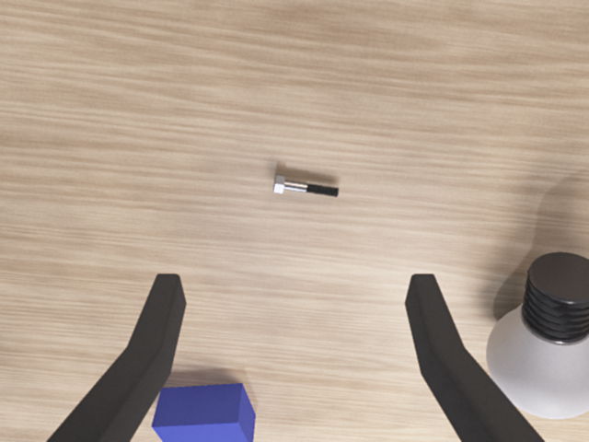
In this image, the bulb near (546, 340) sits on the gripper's right.
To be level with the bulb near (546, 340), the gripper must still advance 2.2 cm.
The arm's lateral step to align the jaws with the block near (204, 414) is 5.1 cm left.
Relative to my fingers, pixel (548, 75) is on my right.
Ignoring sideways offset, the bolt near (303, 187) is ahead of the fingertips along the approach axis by 5.5 cm.
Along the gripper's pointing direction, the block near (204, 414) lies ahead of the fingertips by 3.9 cm.
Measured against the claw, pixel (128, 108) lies left.
